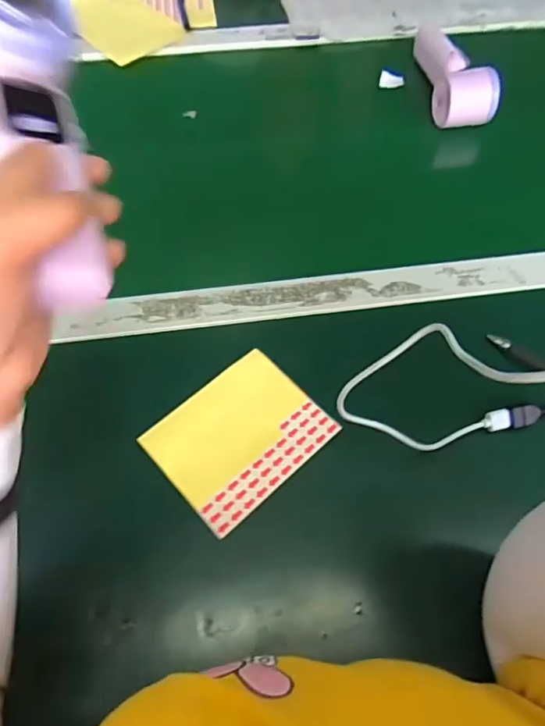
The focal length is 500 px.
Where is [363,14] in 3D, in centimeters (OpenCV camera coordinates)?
(12.5, -47.9, 68.5)

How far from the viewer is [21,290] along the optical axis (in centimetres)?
18.3

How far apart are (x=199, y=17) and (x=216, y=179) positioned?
10.15 inches

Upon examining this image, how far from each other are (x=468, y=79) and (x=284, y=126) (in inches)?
8.66

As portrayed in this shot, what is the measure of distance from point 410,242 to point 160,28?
47.0 centimetres

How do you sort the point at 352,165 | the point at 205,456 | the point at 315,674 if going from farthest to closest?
the point at 352,165 → the point at 205,456 → the point at 315,674

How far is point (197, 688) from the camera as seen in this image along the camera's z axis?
9.47 inches

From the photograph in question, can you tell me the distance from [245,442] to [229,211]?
354 mm

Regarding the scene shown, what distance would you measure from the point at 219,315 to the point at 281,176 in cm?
28.6

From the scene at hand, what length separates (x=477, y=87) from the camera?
1.785ft

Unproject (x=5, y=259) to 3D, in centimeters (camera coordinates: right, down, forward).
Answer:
(-9.1, -3.5, 17.0)

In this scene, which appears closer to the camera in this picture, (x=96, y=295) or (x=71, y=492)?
(x=96, y=295)

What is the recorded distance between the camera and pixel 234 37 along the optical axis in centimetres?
67.4

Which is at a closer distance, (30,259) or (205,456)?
(30,259)

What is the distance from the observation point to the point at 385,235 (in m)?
0.60

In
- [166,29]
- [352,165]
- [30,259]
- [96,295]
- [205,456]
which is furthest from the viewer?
[166,29]

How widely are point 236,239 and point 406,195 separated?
0.710ft

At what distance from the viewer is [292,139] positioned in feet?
2.10

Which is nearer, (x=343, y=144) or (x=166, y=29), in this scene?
(x=343, y=144)

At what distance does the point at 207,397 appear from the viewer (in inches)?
15.95

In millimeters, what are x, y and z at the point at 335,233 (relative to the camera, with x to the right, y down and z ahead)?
(79, -163, 625)

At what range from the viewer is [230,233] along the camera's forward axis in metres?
0.65

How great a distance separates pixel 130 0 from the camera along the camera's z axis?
2.316 feet
